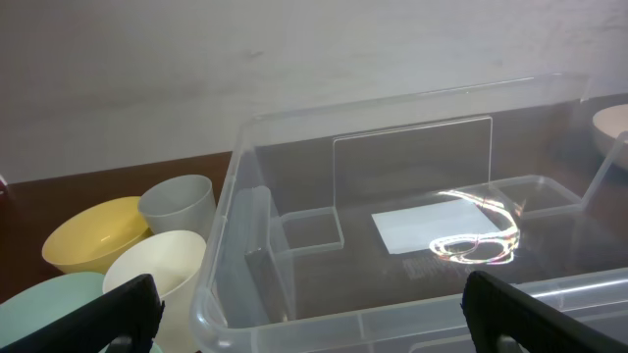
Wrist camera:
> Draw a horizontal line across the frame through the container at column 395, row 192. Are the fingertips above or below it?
Below
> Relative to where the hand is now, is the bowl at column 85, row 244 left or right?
Left
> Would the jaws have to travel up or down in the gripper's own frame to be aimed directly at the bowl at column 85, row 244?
Down
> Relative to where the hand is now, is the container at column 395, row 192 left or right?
Right
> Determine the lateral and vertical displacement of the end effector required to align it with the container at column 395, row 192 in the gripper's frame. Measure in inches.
4.0 in to the right; 4.8 in down
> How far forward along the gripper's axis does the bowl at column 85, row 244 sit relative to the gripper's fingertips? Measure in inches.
About 9.3 in
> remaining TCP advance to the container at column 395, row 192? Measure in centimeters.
About 28.3 cm
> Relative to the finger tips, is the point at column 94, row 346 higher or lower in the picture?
Lower
